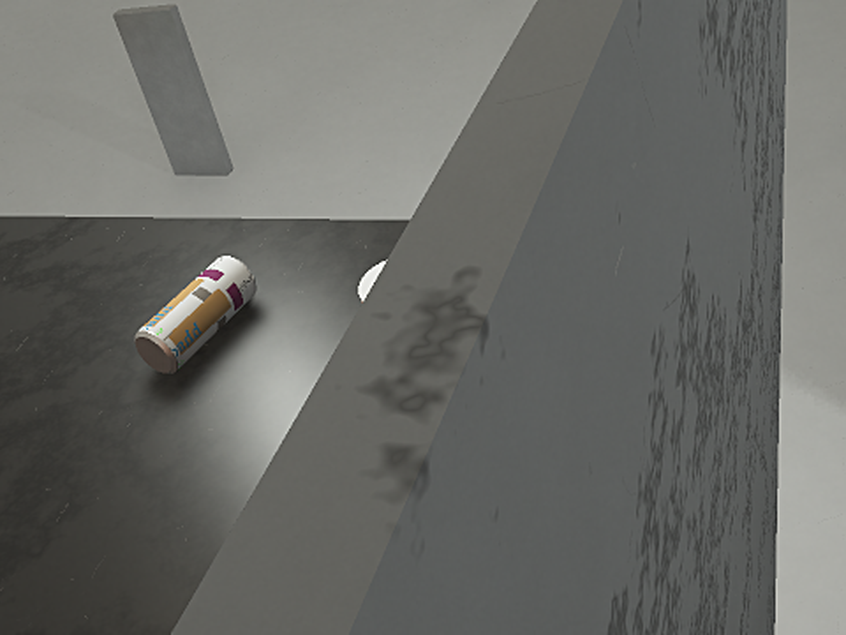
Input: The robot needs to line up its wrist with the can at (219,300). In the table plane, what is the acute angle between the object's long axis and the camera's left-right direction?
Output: 59 degrees
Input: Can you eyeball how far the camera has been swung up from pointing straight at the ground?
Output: 53 degrees
